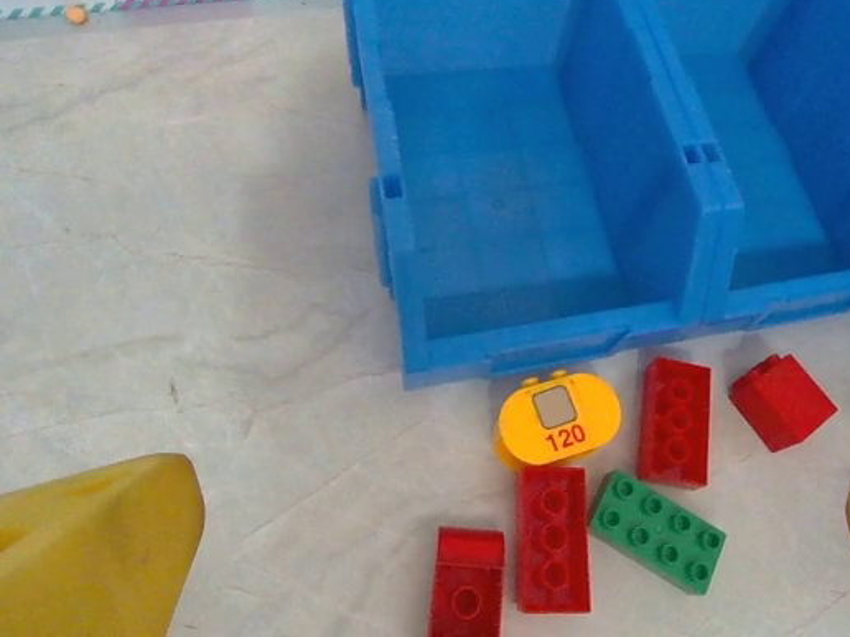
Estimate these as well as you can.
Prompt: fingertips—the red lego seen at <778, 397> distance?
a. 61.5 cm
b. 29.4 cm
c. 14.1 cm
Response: b. 29.4 cm

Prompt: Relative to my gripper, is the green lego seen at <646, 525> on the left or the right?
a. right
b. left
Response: a. right

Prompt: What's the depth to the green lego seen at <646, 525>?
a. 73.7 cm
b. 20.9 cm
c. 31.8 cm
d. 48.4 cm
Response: c. 31.8 cm

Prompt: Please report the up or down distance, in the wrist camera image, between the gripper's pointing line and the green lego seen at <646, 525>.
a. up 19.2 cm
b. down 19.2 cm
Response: b. down 19.2 cm

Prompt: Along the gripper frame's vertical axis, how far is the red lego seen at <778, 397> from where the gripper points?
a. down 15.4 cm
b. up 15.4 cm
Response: a. down 15.4 cm

